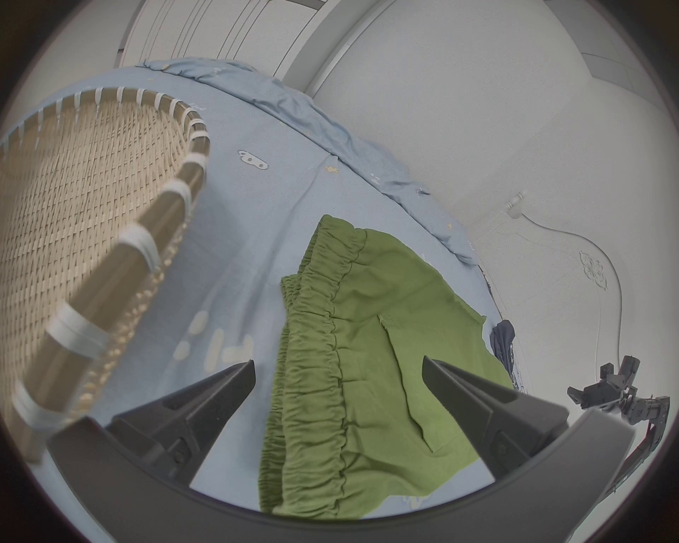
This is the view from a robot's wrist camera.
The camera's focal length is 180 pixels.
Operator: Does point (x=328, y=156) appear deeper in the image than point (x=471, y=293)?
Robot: No
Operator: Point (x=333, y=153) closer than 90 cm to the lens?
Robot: Yes
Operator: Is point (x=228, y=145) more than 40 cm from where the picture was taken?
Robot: No
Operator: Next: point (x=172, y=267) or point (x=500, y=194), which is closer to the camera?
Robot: Pretty sure it's point (x=172, y=267).
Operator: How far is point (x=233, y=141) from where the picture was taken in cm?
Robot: 22.4 cm or so.
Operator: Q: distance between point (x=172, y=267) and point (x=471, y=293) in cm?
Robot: Looks like 73.0 cm.
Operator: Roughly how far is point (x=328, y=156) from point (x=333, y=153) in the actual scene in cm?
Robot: ~4.4 cm
